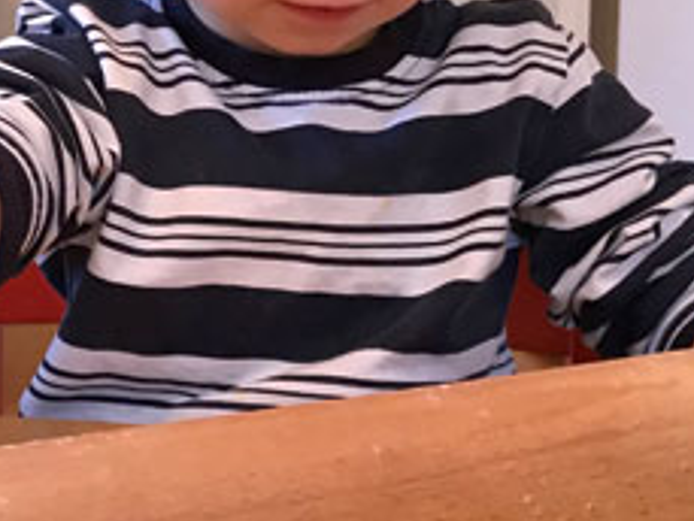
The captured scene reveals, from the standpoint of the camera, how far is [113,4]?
931mm

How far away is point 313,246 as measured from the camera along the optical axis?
0.90 m

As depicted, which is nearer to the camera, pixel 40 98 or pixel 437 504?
pixel 437 504

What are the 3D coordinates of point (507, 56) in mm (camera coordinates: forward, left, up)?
(963, -98, 127)

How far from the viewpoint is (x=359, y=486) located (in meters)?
0.53

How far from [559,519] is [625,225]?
0.38 metres

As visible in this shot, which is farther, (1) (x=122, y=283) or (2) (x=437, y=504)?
(1) (x=122, y=283)

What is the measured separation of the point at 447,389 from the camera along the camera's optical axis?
0.58 metres

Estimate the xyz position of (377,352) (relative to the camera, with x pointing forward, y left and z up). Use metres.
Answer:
(0.90, -0.02, -0.05)

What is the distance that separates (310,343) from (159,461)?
1.30 feet

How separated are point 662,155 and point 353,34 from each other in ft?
0.69

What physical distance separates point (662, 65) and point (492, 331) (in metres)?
1.67

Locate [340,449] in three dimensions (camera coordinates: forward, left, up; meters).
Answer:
(0.54, 0.00, -0.07)

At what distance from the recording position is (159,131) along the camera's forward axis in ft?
2.88

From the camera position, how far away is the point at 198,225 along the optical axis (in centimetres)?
88

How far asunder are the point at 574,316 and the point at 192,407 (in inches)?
9.8

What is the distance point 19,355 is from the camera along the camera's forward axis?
3.75 feet

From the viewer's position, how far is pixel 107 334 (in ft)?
2.93

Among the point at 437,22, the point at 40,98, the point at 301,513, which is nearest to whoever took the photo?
the point at 301,513

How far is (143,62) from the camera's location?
890mm

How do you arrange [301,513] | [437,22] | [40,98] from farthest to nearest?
1. [437,22]
2. [40,98]
3. [301,513]

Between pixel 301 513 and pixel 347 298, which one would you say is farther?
pixel 347 298

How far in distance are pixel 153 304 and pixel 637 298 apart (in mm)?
278
